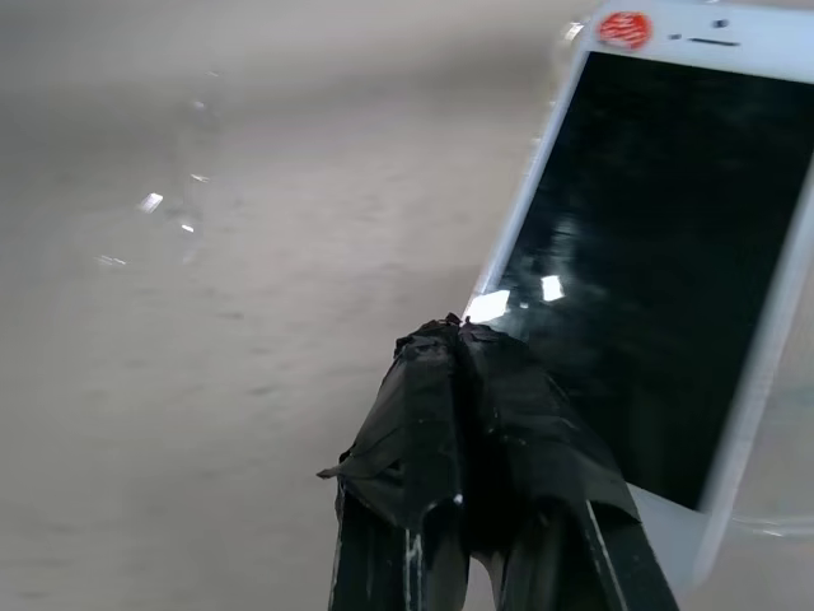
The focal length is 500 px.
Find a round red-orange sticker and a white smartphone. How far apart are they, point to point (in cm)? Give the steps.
Round red-orange sticker: at (626, 28), depth ≈ 12.8 cm
White smartphone: at (670, 166), depth ≈ 11.3 cm
Gap across the image ≈ 4.0 cm
Depth gap = 12.8 - 11.3 = 1.5 cm
Distance = √(gap across the image² + depth gap²) = √(4.0² + 1.5²) = 4.3 cm
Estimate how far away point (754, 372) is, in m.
0.095
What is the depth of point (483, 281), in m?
0.115
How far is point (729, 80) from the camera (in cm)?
11.6
